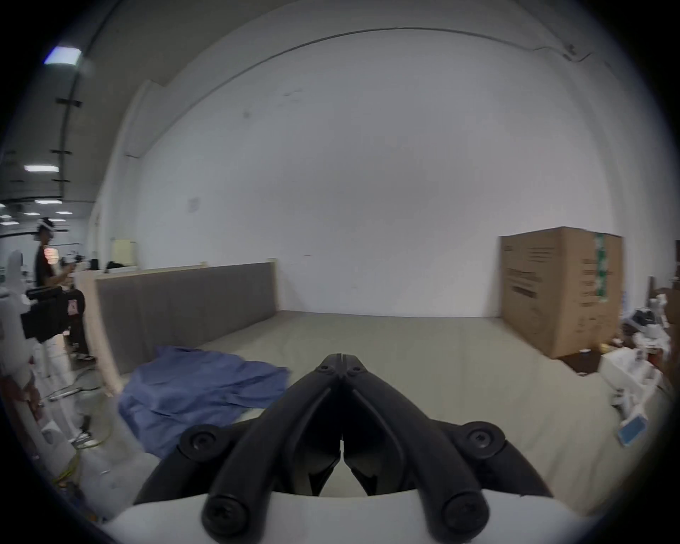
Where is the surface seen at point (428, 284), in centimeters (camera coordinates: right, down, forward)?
(54.1, 7.1, 114.9)

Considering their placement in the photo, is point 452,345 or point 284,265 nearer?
point 452,345

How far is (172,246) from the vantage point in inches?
74.63

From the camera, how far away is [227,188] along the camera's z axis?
1554 millimetres

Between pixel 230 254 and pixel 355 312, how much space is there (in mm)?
1178

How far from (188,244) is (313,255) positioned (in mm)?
1537

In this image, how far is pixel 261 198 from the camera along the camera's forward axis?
145.1cm

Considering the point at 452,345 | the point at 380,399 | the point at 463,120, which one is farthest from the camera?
the point at 463,120

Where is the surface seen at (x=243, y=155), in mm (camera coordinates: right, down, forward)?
(-866, -1047, 1479)

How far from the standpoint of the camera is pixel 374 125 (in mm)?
1139

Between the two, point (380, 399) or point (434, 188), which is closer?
point (380, 399)

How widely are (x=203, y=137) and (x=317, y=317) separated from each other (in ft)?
7.719

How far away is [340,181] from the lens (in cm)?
125.3

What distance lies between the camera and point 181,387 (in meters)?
0.398

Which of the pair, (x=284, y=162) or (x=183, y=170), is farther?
(x=183, y=170)

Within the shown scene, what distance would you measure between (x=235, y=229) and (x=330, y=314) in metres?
1.080

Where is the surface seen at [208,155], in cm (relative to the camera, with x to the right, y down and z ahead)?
(-139.1, -124.1, 161.1)

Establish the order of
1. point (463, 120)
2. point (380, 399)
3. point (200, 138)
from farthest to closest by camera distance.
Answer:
point (200, 138) > point (463, 120) > point (380, 399)

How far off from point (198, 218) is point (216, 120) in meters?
1.165

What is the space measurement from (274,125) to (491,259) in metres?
1.922

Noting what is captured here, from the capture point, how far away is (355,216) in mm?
1249

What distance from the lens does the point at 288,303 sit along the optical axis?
1.450 metres

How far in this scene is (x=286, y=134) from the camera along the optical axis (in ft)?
4.389
